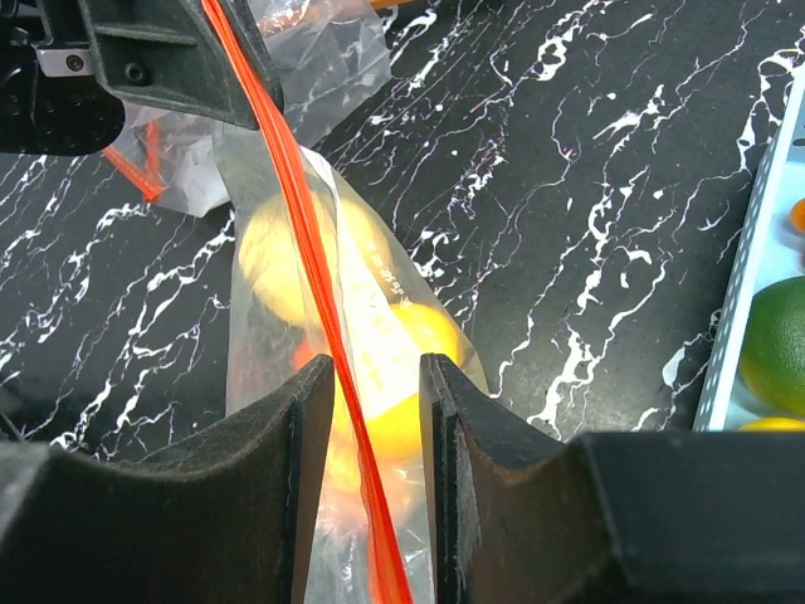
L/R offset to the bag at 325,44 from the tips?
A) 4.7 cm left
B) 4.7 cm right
A

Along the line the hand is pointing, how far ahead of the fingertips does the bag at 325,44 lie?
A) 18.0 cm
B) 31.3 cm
B

